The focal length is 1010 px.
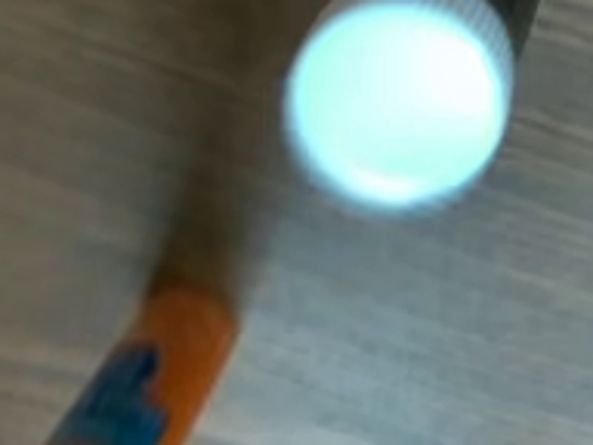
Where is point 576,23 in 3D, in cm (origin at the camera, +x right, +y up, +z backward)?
(6.6, 4.7, -22.7)

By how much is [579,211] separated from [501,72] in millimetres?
122

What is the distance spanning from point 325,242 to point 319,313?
21 mm

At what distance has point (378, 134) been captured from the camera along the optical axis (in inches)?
5.41

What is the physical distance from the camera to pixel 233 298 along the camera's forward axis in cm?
27.7

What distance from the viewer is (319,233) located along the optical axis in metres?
0.26

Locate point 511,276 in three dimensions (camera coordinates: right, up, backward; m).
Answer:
(0.056, -0.014, -0.257)

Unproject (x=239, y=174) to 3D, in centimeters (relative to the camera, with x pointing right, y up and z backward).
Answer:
(-1.4, 1.3, -26.2)

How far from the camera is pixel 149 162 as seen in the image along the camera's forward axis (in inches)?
10.48

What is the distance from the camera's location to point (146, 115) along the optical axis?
0.26 metres

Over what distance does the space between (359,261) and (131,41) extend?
8.1 cm

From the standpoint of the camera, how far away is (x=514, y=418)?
0.27 metres

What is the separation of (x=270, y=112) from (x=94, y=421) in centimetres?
8.2

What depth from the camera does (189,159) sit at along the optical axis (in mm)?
263

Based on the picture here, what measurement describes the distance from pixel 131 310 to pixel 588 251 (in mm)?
124

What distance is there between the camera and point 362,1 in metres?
0.13

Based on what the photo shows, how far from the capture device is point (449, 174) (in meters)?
0.14
